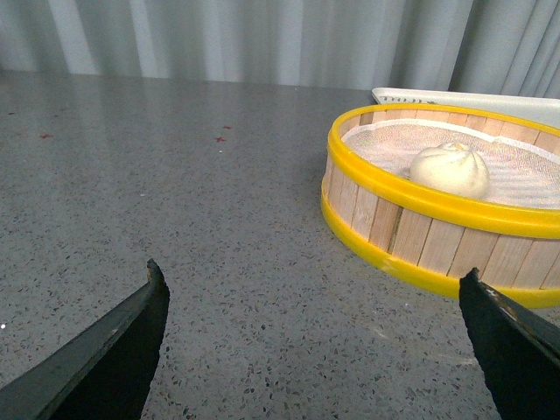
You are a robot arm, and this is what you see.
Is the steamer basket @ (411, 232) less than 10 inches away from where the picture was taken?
yep
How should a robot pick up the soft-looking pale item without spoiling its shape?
Grip it gently from the sides with light, even pressure so it doesn't get squashed.
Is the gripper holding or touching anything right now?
No, the dark fingers are open and nothing is held between them.
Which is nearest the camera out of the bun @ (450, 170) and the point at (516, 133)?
the bun @ (450, 170)
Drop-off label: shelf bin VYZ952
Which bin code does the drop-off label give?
VYZ952
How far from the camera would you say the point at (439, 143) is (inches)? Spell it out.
fourteen inches
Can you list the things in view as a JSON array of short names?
["steamer basket with yellow bands", "white bun", "pale liner", "grey speckled tabletop", "white object behind the basket", "pale curtain-like backdrop", "black gripper fingers"]
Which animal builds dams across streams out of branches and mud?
Beavers build dams across streams using branches and mud.
